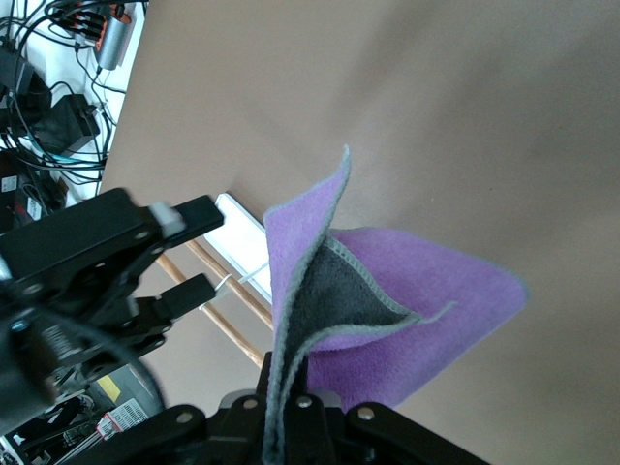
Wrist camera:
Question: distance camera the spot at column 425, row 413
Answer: Roughly 53.6 cm from the viewpoint.

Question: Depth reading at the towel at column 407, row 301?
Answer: Looks like 18.6 cm.

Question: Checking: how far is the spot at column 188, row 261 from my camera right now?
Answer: Around 69.5 cm.

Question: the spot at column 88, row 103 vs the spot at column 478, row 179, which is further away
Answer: The spot at column 88, row 103 is further.

